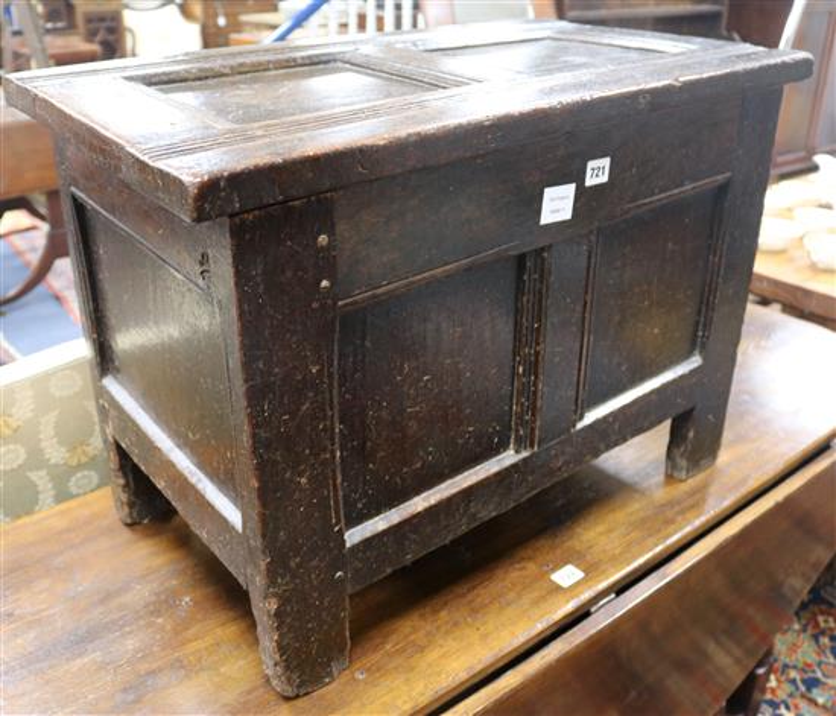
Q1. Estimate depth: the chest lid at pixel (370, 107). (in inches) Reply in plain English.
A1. Measured from the camera, the chest lid at pixel (370, 107) is 51.3 in away.

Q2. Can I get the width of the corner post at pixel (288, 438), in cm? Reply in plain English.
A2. The corner post at pixel (288, 438) measures 8.9 cm across.

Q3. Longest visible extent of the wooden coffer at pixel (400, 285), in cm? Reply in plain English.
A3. The maximum extent of the wooden coffer at pixel (400, 285) is roughly 71.4 cm.

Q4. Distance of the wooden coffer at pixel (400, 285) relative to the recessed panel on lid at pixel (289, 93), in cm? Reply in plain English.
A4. The distance from the recessed panel on lid at pixel (289, 93) to the wooden coffer at pixel (400, 285) is 27.1 cm.

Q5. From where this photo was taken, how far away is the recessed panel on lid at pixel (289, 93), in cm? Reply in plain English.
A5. The recessed panel on lid at pixel (289, 93) sits 142.9 cm from the camera.

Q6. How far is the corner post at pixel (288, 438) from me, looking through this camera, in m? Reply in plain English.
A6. The distance between the lens and the corner post at pixel (288, 438) is 1.271 m.

